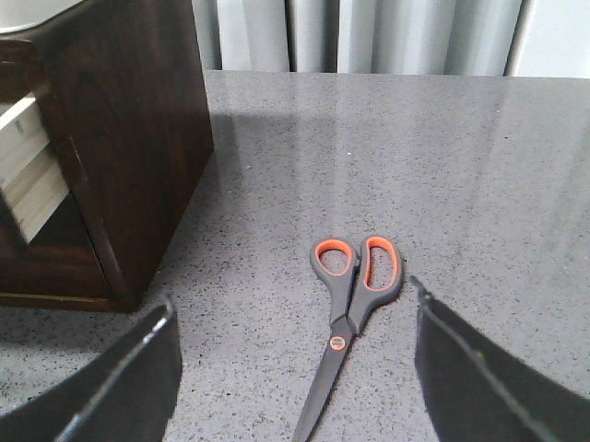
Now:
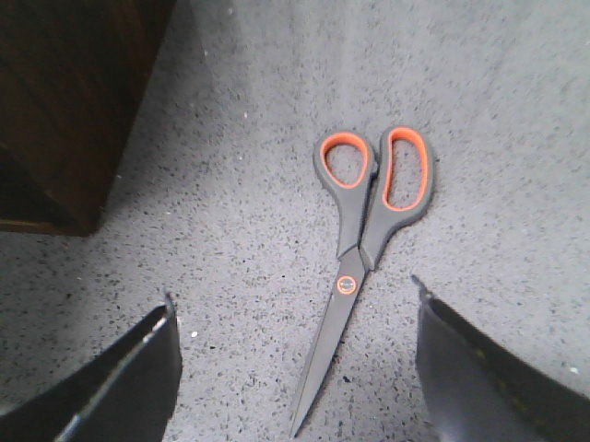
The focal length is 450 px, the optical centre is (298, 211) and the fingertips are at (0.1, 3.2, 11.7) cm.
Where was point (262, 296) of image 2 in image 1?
[269, 355]
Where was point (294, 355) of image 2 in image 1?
[296, 399]
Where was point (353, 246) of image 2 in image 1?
[342, 316]
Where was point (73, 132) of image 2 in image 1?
[138, 228]
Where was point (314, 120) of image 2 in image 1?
[310, 234]
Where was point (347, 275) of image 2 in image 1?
[338, 336]
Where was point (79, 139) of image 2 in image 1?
[140, 235]
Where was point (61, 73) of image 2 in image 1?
[137, 186]
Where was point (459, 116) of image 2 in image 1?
[419, 232]
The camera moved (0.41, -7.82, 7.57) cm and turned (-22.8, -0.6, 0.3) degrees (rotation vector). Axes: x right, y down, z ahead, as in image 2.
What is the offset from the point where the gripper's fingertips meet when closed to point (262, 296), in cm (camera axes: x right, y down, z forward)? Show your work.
In image 1: (269, 355)
Lens distortion: small
With the camera's turn undone = (269, 355) rotated by (22.8, 0.6, -0.3) degrees = (275, 171)
Disparity in y = 171 − 296 = -125 px
Pixels from centre = 171 − 211 = -40 px
Depth = (focal length × move down − pixels from centre × move ahead) ÷ disparity = (450 × (-7.82) − (-40) × 7.57) ÷ (-125) = (-3519 − (-302.8)) ÷ (-125) = -3216.2 ÷ (-125) = 25.7 cm
Right of the camera = (x − centre x) × depth ÷ focal length = (262 − 298) × 25.7 ÷ 450 = -2.1 cm
Down from the camera = (y − centre y) × depth ÷ focal length = (296 − 211) × 25.7 ÷ 450 = 4.9 cm
Offset = (right, down, depth) − fingertips = (-2.1, 4.9, 25.7) − (0.1, 3.2, 11.7) = (-2.2, 1.7, 14.0) cm
Between the fingers? no
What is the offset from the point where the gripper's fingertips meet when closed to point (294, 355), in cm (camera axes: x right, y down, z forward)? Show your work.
In image 1: (296, 399)
Lens distortion: small
With the camera's turn undone = (296, 399) rotated by (22.8, 0.6, -0.3) degrees = (301, 210)
Disparity in y = 210 − 355 = -145 px
Pixels from centre = 210 − 211 = -1 px
Depth = (focal length × move down − pixels from centre × move ahead) ÷ disparity = (450 × (-7.82) − (-1) × 7.57) ÷ (-145) = (-3519 − (-7.57)) ÷ (-145) = -3511.43 ÷ (-145) = 24.2 cm
Right of the camera = (x − centre x) × depth ÷ focal length = (294 − 298) × 24.2 ÷ 450 = -0.2 cm
Down from the camera = (y − centre y) × depth ÷ focal length = (355 − 211) × 24.2 ÷ 450 = 7.7 cm
Offset = (right, down, depth) − fingertips = (-0.2, 7.7, 24.2) − (0.1, 3.2, 11.7) = (-0.3, 4.5, 12.5) cm
Between the fingers? no
